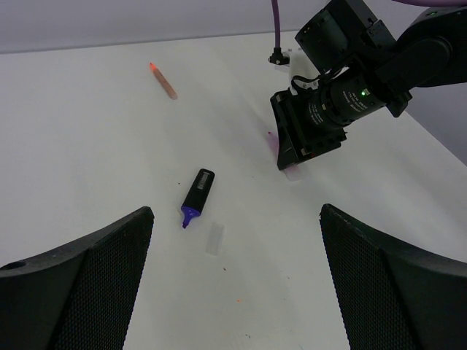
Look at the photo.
**Does the black purple-tipped marker surpass 0.01 m in width?
A. Yes
B. No**
A

**Find the depth of the black purple-tipped marker.
A. 0.388 m
B. 0.818 m
C. 0.184 m**
A

**Can you tell how far the thin red pen is from the camera?
A. 0.526 m
B. 1.079 m
C. 4.550 m
D. 2.216 m**
A

